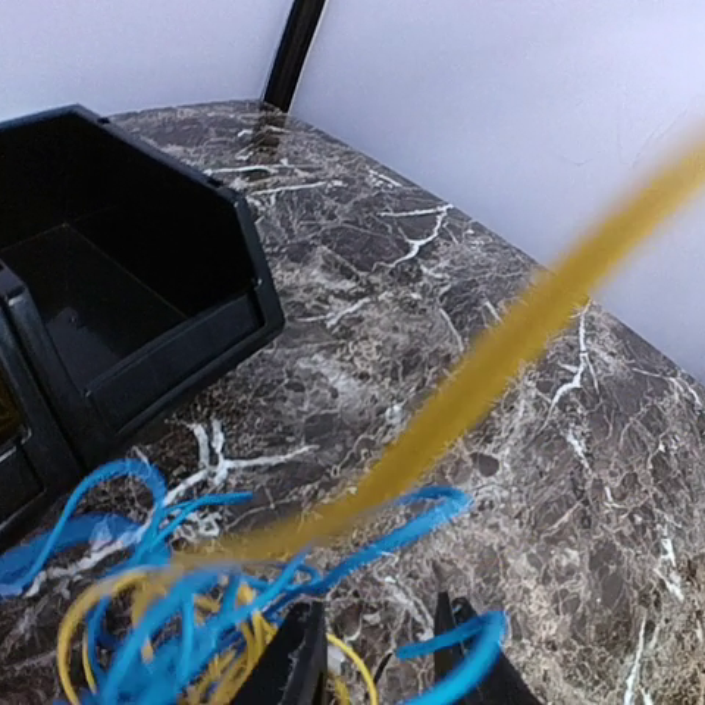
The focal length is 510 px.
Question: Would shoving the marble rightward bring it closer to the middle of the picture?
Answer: no

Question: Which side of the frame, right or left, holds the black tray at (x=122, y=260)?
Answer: left

